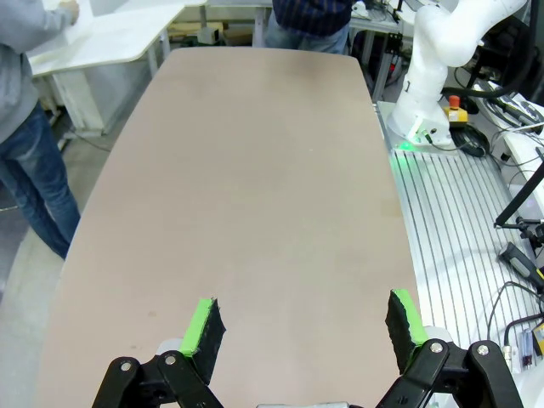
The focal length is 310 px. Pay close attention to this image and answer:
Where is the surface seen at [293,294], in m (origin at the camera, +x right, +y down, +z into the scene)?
(0.031, 0.124, 0.445)

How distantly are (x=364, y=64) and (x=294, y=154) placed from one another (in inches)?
79.52

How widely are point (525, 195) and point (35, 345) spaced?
1947mm

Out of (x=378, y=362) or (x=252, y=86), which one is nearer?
(x=378, y=362)

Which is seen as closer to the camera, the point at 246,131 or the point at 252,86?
the point at 246,131

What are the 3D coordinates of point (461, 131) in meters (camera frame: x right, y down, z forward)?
(0.644, -0.271, 0.894)

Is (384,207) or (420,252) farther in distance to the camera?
(420,252)

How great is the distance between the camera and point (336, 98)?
742 mm

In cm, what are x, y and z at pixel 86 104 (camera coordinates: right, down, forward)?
(-131.7, -75.2, 181.4)

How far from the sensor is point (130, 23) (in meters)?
1.120

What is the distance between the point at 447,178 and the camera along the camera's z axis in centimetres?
78.8

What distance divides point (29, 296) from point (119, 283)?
4.558 feet

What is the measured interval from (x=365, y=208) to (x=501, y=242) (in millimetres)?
473

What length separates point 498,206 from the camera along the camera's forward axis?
0.738m

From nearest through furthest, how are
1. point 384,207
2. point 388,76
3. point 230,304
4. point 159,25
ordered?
point 230,304 → point 384,207 → point 159,25 → point 388,76

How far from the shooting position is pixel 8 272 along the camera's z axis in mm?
1310

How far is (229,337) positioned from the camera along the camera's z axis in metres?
0.403

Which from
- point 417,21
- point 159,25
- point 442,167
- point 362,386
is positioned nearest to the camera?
point 362,386

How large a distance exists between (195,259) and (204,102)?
42.1 centimetres

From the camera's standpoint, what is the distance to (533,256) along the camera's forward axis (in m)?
0.643

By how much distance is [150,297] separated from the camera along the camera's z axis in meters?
0.428

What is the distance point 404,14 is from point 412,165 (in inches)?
59.29

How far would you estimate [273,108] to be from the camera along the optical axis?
70.3 centimetres
